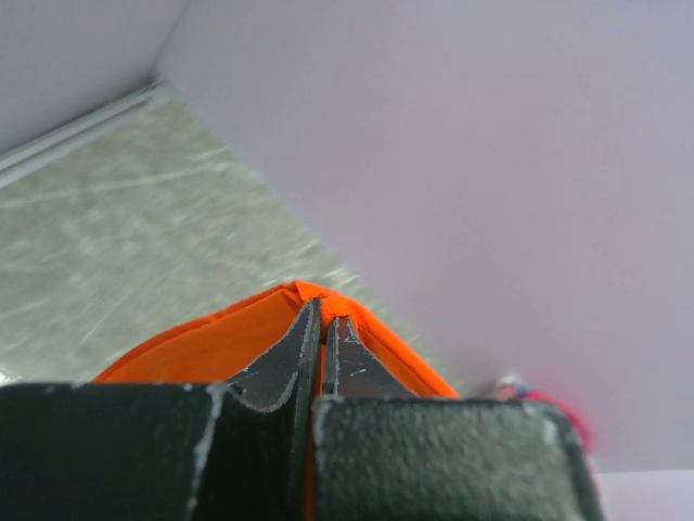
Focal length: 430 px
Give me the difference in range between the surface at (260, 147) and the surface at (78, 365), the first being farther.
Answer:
254mm.
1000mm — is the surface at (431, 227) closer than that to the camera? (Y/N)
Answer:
Y.
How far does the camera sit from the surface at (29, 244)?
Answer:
490mm.
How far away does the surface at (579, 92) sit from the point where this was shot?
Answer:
505mm.
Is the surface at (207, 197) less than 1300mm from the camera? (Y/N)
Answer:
Y.
